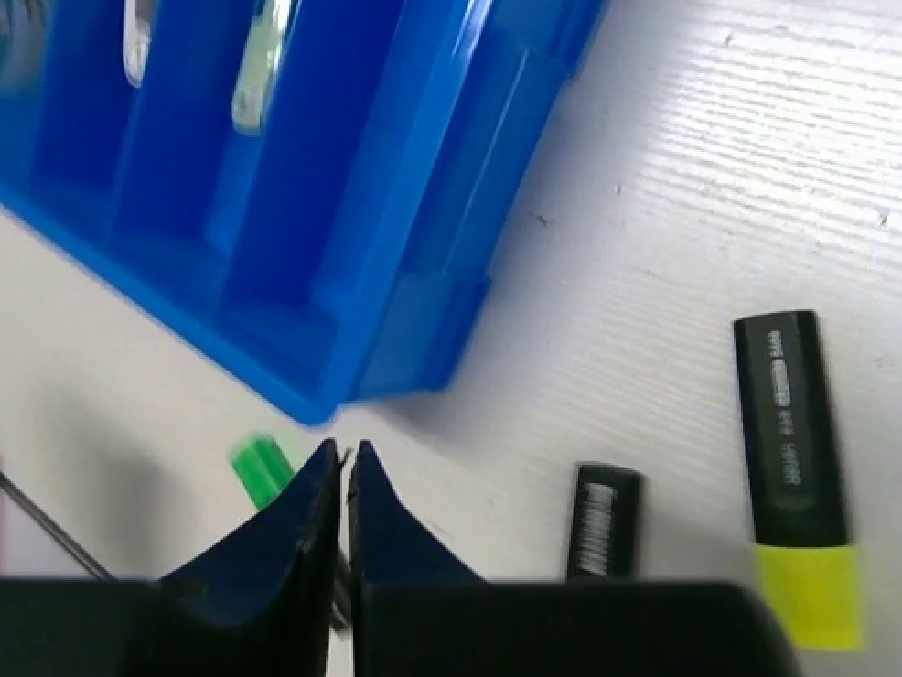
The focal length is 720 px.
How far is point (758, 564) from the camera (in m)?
0.241
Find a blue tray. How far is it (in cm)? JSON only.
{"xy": [313, 249], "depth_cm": 33.0}
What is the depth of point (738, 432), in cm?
24.2
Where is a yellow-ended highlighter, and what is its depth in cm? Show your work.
Pixel: (805, 548)
Edge pixels: (772, 315), (819, 648)
Size in pixels = sqrt((819 - 772)**2 + (648 - 315)**2) = 336 px
Physical size ~ 10.4 cm
Depth = focal length * physical size / size in pixels = 720 * 10.4 / 336 = 22.3 cm
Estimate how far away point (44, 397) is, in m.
0.501
